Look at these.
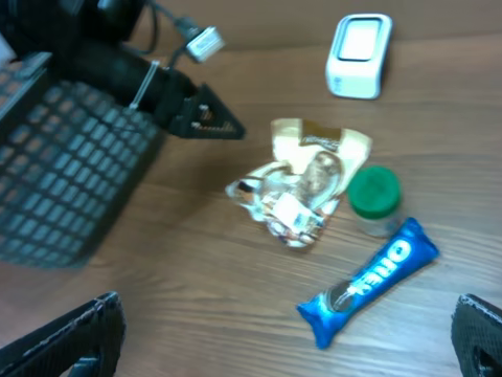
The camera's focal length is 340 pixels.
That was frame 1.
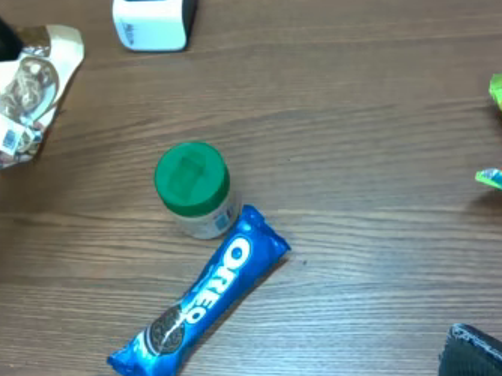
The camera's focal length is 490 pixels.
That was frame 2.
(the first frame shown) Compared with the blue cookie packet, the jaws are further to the left in the image.
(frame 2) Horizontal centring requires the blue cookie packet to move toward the right.
